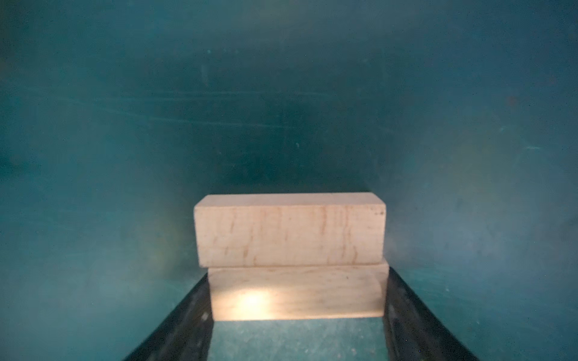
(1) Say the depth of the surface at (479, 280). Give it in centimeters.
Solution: The depth is 10.3 centimeters.
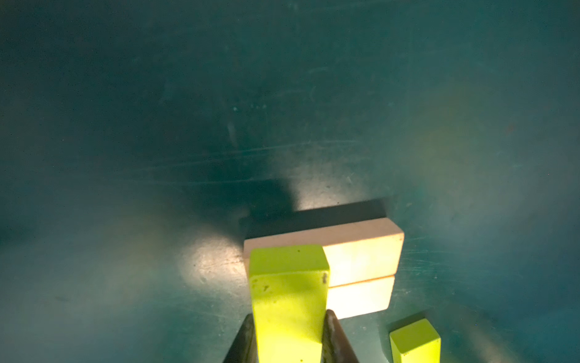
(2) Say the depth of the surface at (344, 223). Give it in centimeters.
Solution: The depth is 10.6 centimeters.
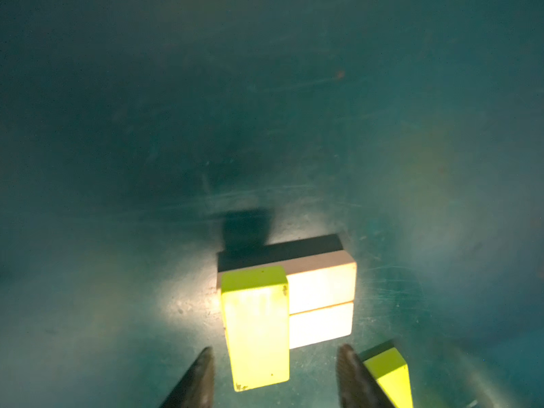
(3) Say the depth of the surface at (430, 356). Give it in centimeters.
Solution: The depth is 18.0 centimeters.
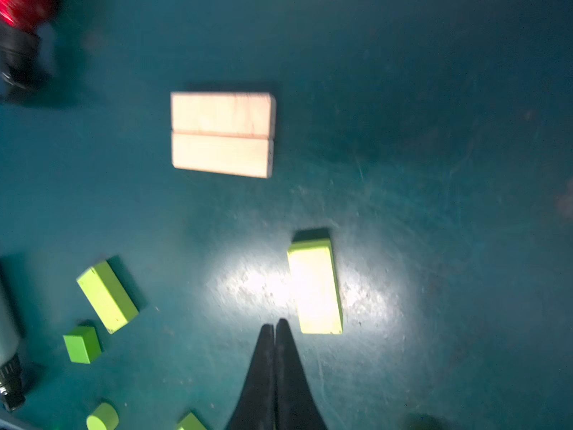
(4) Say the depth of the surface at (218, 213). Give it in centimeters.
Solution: The depth is 19.5 centimeters.
